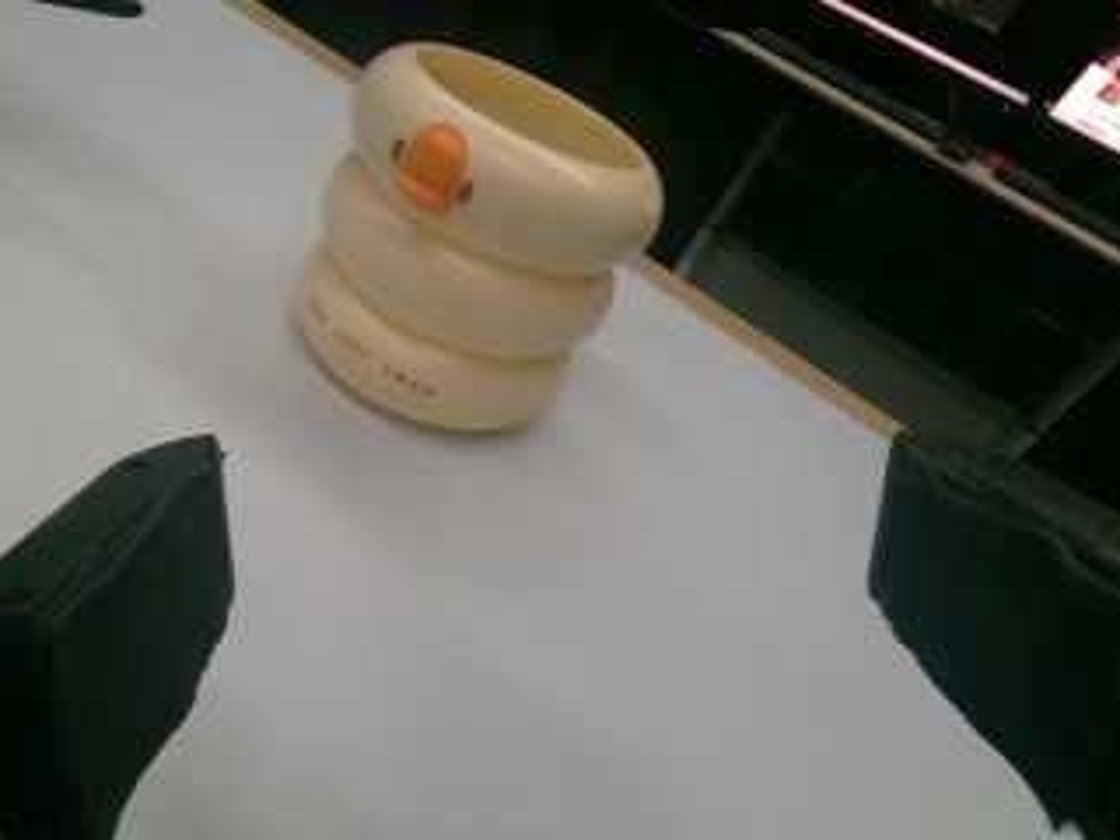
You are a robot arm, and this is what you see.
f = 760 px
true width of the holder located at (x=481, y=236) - 9.6 centimetres
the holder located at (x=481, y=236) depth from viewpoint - 21.0 centimetres
